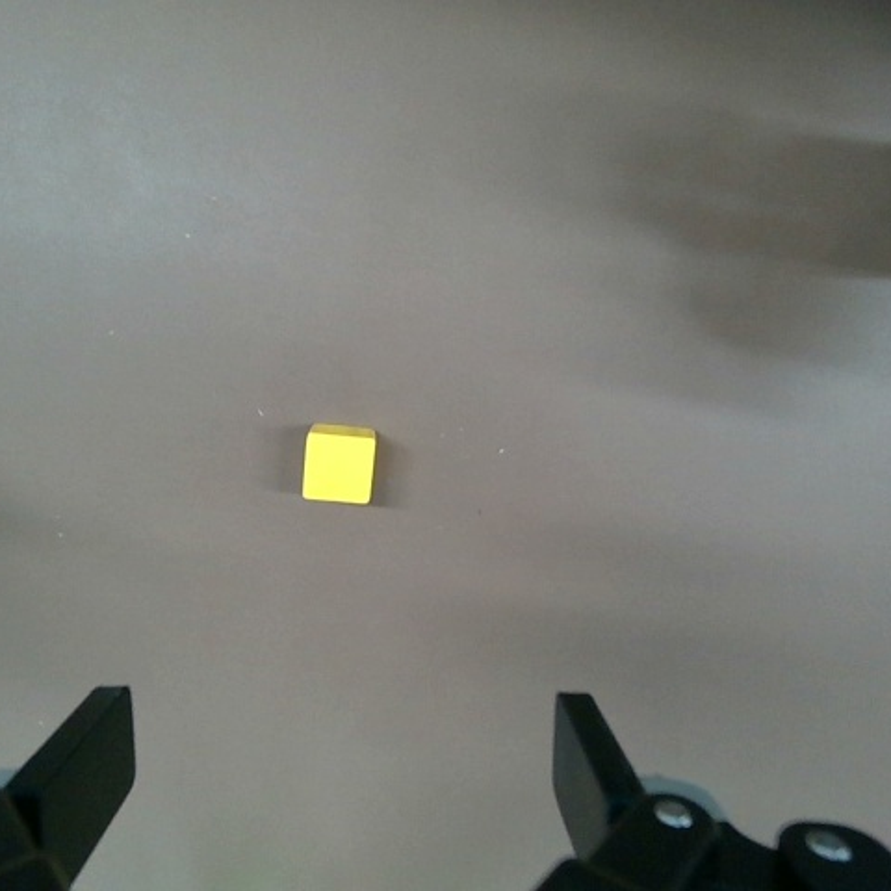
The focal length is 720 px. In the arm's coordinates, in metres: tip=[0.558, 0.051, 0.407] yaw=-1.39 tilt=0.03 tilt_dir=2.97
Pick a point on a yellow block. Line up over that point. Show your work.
Yellow block: at (338, 464)
Spot straight below the gripper: (384, 450)
Gap right in the picture: about -0.032 m
Gap up in the picture: about -0.003 m
Picture right, in the arm's axes = (cos(yaw), sin(yaw)) = (cos(-1.39), sin(-1.39)) = (0.180, -0.984)
Picture up, in the arm's axes = (-sin(yaw), cos(yaw)) = (0.984, 0.180)
Move = gap right * picture right + gap up * picture up = -0.032 * (0.180, -0.984) + (-0.003) * (0.984, 0.180) = (-0.009, 0.031) m
Goal = tip + move = (0.558, 0.051) + (-0.009, 0.031) = (0.549, 0.082) m
Length of the move = sqrt((-0.009)^2 + 0.031^2) = 0.032 m
Lined up before moving (within 0.02 m)? 0.032 >= 0.02, so no
